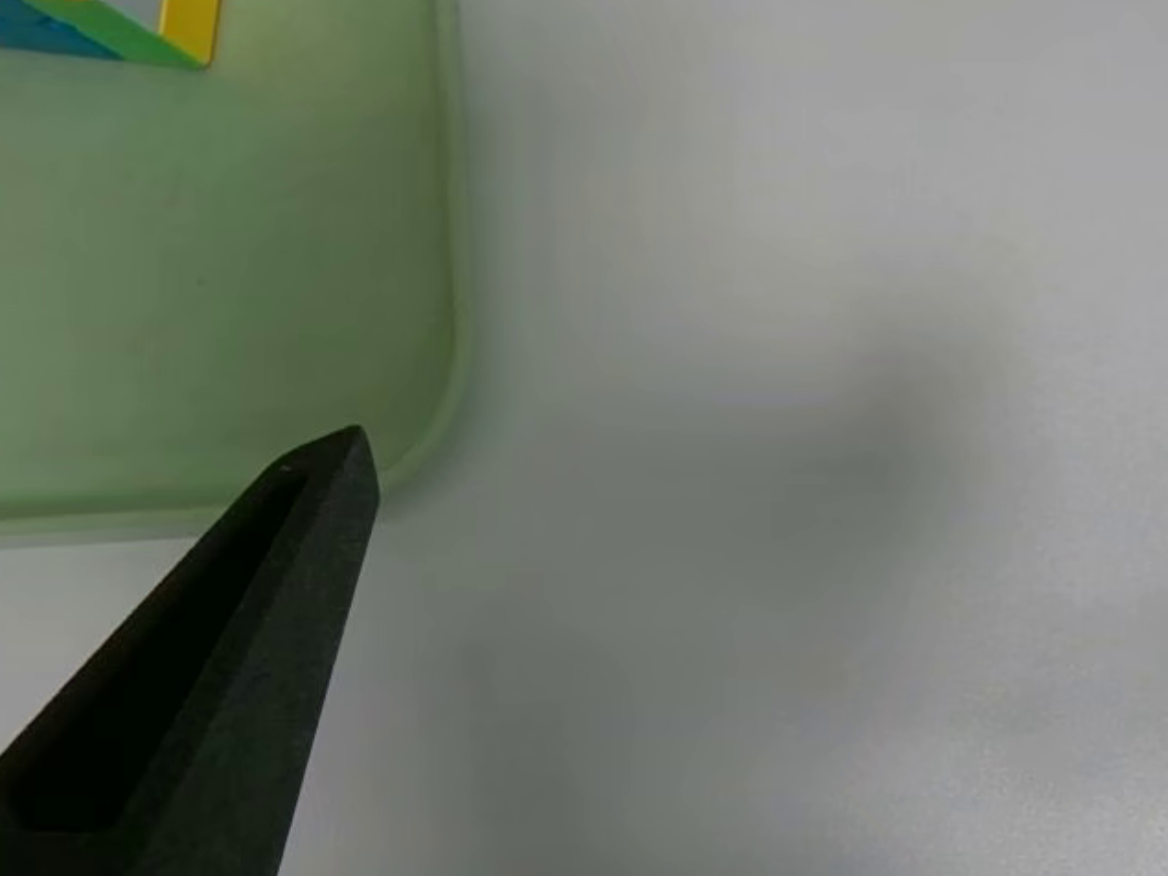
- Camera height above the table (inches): 9
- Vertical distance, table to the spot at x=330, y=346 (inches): 0
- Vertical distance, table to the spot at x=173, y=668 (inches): 6
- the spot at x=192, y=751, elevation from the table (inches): 6
